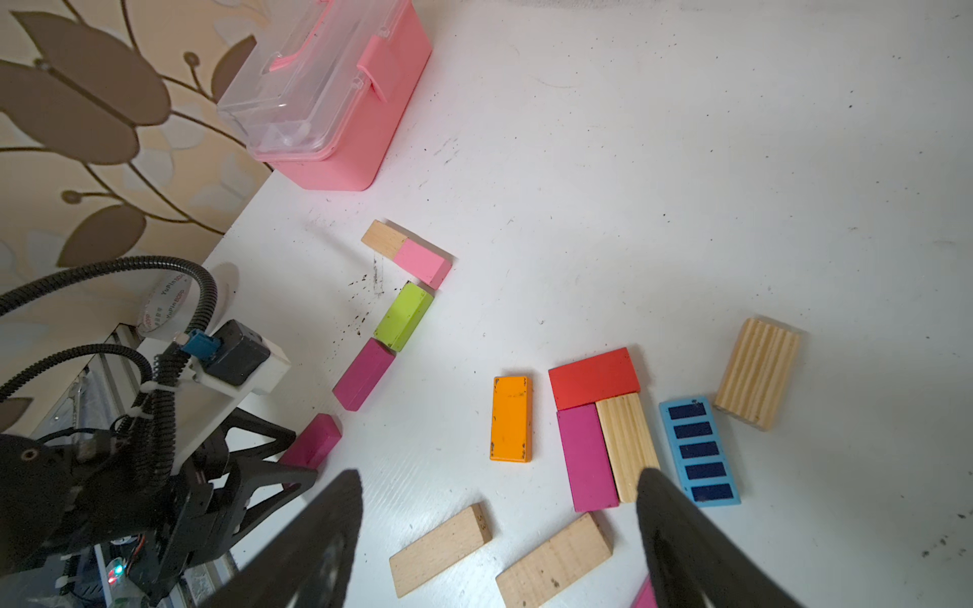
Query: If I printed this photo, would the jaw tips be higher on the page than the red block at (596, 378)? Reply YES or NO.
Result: NO.
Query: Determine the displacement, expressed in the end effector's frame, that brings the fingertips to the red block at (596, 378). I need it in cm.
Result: 7.5 cm to the right, 7.1 cm down, 13.6 cm forward.
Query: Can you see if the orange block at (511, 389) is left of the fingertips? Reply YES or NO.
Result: NO.
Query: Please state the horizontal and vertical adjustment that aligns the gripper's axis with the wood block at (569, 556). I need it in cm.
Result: 4.8 cm to the right, 14.4 cm down.
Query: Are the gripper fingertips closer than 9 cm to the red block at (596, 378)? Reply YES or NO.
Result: NO.
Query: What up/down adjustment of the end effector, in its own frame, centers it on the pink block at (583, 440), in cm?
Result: 9.9 cm down.
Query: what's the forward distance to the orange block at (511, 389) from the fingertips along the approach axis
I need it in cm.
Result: 14.7 cm.
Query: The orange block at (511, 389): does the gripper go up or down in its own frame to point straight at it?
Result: Down.
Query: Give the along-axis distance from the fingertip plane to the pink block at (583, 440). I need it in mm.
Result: 109 mm.
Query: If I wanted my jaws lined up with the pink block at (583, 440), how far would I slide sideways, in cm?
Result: 6.2 cm to the right.
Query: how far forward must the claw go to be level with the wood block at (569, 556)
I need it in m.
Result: 0.063 m.
